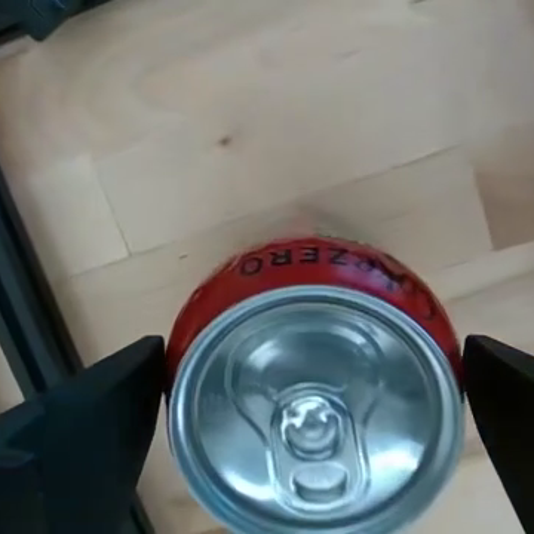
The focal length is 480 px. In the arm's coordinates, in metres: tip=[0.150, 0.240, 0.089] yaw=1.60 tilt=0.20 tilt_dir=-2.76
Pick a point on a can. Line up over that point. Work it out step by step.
Can: pixel (316, 405)
Spot straight below the gripper: (308, 355)
Gap right in the picture ≈ 0.002 m
Gap up in the picture ≈ -0.005 m
Picture right, in the arm's axes = (cos(yaw), sin(yaw)) = (cos(1.60), sin(1.60)) = (-0.029, 1.000)
Picture up, in the arm's axes = (-sin(yaw), cos(yaw)) = (-1.000, -0.029)
Move = gap right × picture right + gap up × picture up = 0.002 × (-0.029, 1.000) + (-0.005) × (-1.000, -0.029) = (0.005, 0.002) m
Target = tip + move = (0.150, 0.240) + (0.005, 0.002) = (0.155, 0.242) m
Length of the move = √(0.005² + 0.002²) = 0.005 m
Lined up before the move (within 0.02 m)? 0.005 < 0.02, so yes
